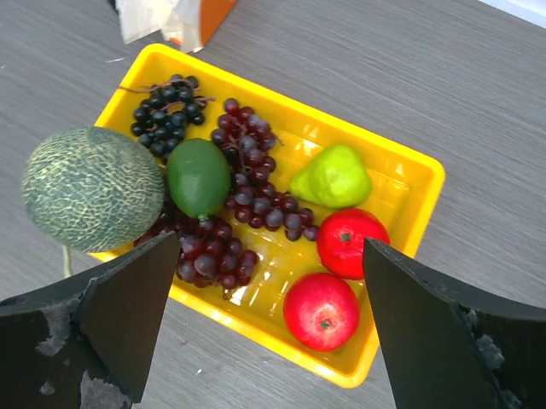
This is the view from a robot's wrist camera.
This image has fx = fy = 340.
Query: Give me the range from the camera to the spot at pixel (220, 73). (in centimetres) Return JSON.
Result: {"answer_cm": 38.3}
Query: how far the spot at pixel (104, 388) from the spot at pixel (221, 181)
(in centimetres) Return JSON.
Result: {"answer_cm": 25.5}
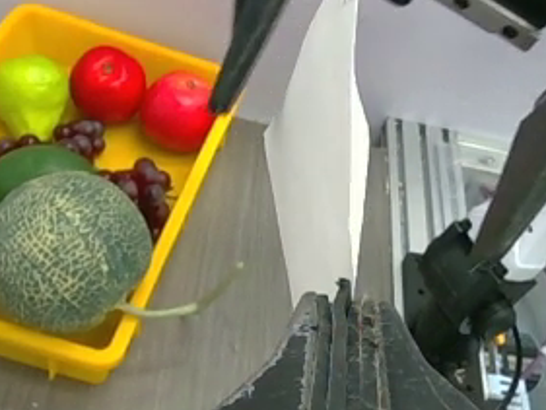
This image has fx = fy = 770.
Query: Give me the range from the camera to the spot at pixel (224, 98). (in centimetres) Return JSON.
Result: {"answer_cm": 22.0}
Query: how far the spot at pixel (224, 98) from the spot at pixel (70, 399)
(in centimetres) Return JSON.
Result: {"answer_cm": 45.4}
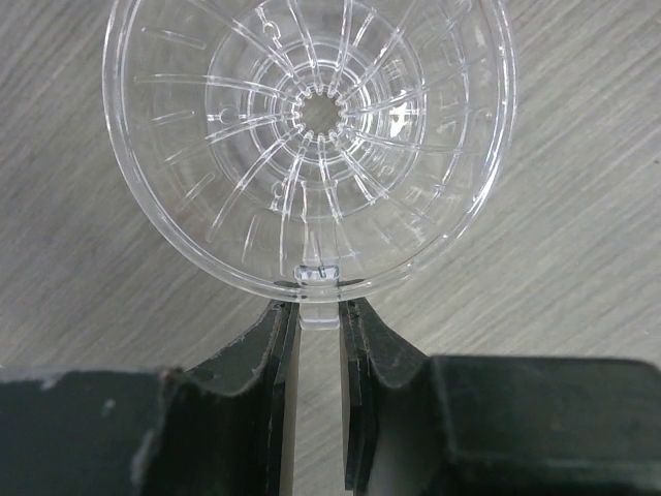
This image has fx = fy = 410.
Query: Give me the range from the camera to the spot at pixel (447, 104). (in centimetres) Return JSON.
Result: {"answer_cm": 18.0}
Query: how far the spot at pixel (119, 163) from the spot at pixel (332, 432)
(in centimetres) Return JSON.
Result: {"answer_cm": 17.7}
